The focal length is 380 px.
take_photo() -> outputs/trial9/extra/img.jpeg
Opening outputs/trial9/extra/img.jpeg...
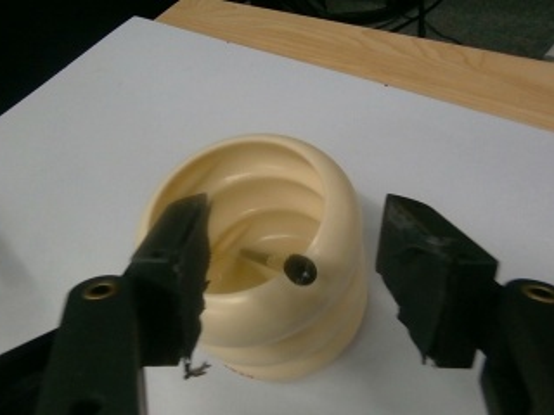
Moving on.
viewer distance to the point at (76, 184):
34.3 cm
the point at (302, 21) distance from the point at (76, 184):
31.5 cm
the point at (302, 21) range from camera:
45.1 cm
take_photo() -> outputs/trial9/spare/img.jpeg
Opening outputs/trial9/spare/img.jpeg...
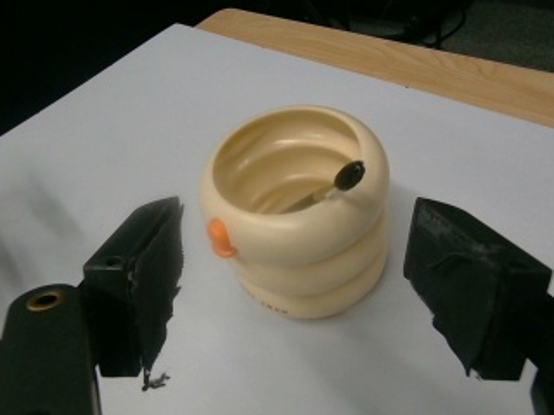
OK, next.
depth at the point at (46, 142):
44.4 cm
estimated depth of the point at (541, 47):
131.7 cm
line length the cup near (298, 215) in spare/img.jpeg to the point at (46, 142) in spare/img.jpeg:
40.8 cm
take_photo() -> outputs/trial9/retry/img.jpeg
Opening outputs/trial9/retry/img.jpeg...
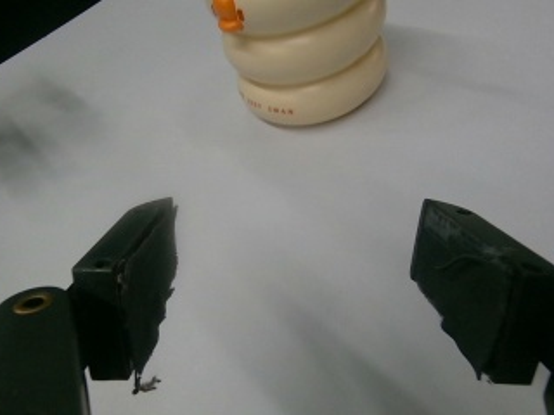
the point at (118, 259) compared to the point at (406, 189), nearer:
the point at (118, 259)
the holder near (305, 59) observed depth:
20.7 cm
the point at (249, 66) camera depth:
22.2 cm
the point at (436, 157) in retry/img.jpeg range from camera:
21.1 cm
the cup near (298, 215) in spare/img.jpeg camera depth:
17.2 cm
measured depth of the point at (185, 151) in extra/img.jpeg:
33.4 cm
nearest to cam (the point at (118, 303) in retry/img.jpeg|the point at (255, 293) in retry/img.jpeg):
the point at (118, 303) in retry/img.jpeg
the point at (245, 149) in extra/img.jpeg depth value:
18.7 cm
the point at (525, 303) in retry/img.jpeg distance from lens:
6.9 cm
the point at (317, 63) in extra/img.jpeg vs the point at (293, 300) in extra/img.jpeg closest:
the point at (293, 300) in extra/img.jpeg
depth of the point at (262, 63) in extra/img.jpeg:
38.5 cm
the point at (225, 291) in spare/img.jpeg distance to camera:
26.6 cm
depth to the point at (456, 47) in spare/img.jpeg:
141.4 cm
